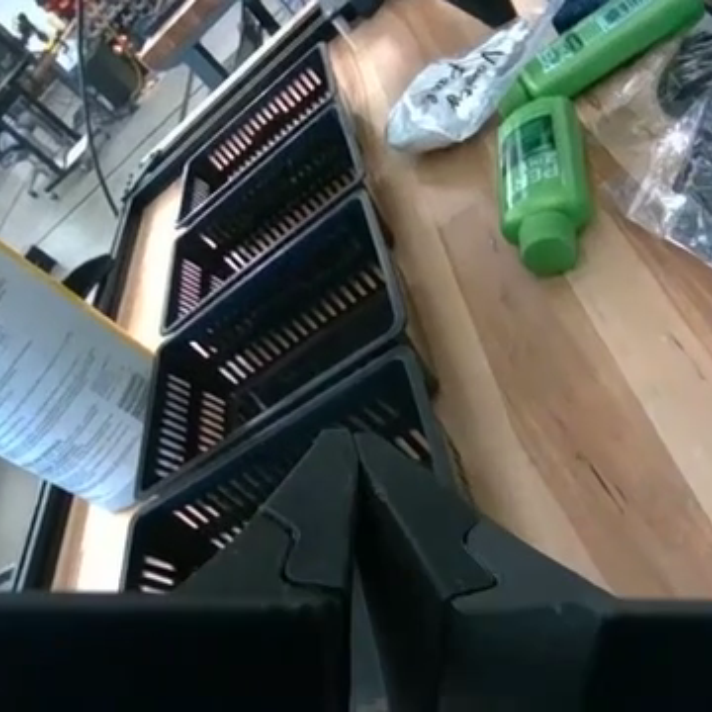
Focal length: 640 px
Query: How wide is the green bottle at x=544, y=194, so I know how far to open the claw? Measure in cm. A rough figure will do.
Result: 4 centimeters wide.
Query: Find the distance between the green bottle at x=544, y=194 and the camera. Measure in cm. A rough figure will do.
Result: It's about 27 centimeters away.
